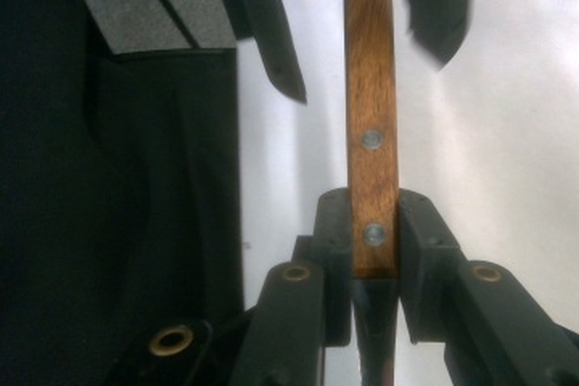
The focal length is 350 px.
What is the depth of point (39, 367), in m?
0.142
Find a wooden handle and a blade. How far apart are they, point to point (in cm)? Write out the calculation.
Wooden handle: pixel (370, 63), depth ~ 8.6 cm
Blade: pixel (439, 16), depth ~ 9.1 cm
Offset across the image ~ 2.3 cm
Depth offset = 9.1 - 8.6 = 0.5 cm
Distance = sqrt(offset across the image**2 + depth offset**2) = sqrt(2.3**2 + 0.5**2) = 2.4 cm
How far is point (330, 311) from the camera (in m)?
0.072
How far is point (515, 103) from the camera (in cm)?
17.3
